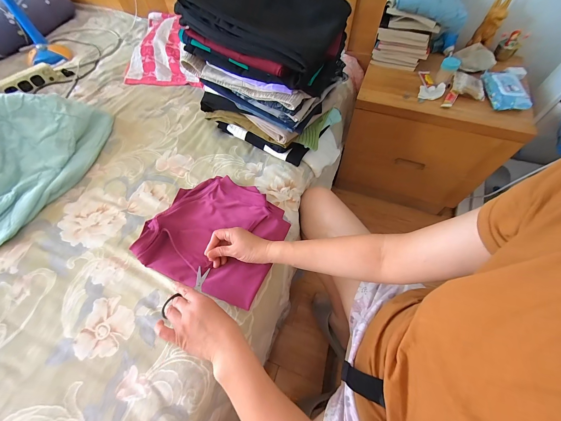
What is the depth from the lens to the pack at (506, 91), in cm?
70.8
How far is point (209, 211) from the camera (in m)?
0.529
